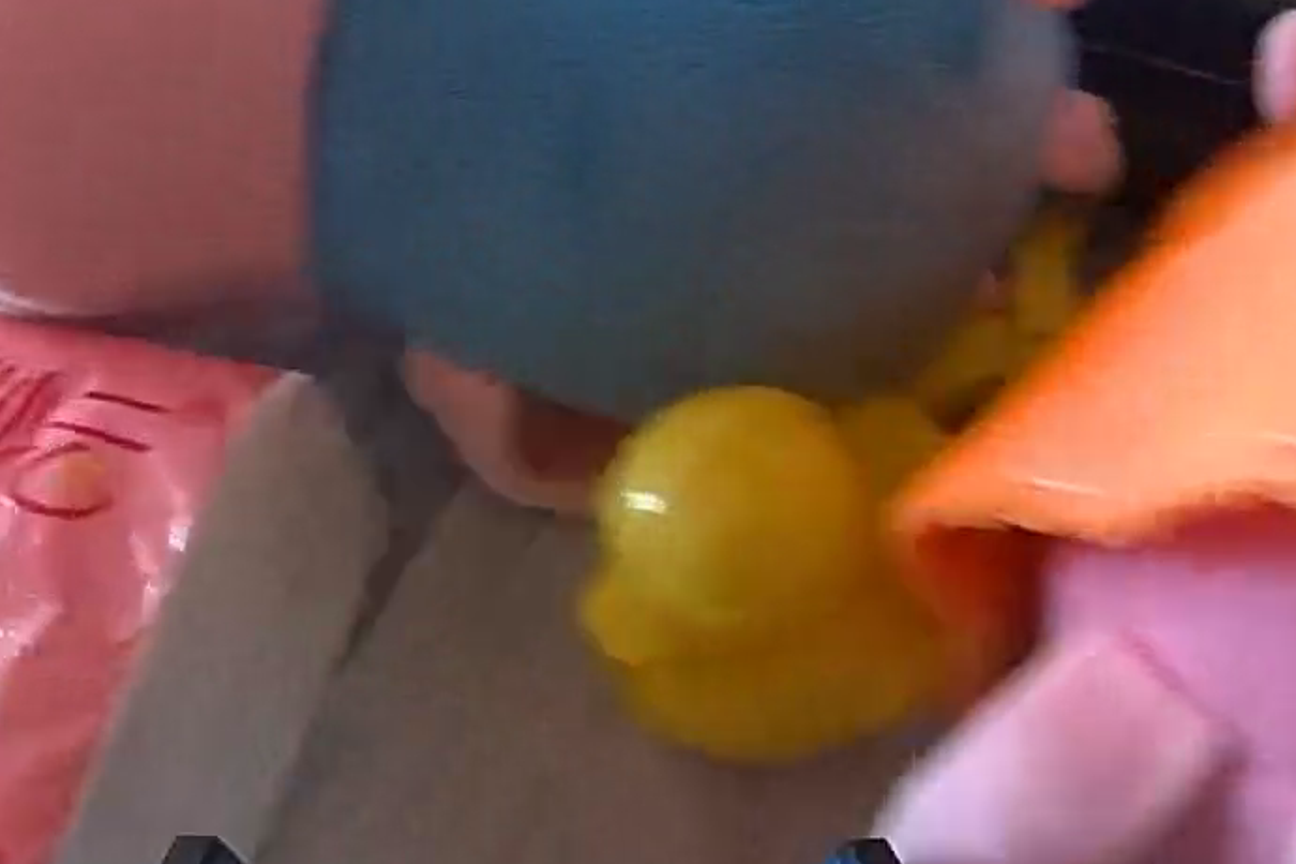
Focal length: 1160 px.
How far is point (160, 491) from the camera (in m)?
0.143
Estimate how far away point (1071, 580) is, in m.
0.111
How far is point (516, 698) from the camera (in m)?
0.192
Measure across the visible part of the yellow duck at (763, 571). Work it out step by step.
Physical size: about 4.8 cm
Edge pixels: (754, 386), (773, 762)
Size in pixels = sqrt((773 - 754)^2 + (762 - 386)^2) = 376 px
